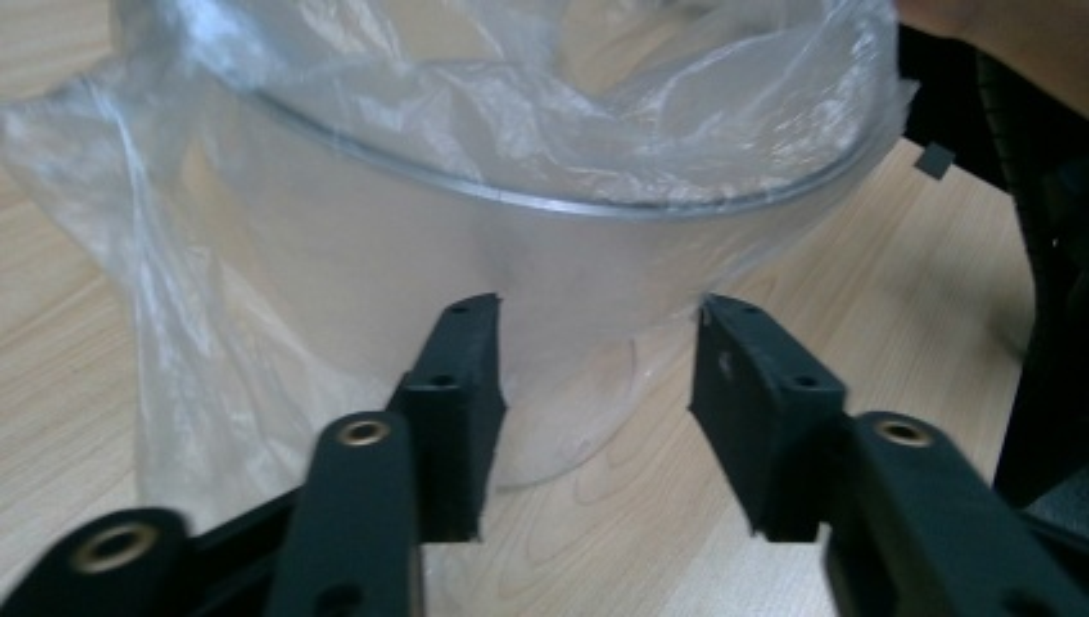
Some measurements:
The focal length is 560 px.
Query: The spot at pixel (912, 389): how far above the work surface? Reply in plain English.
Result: It's 0.0cm up.
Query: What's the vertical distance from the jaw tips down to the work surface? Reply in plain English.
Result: The tips are 12.2cm up.
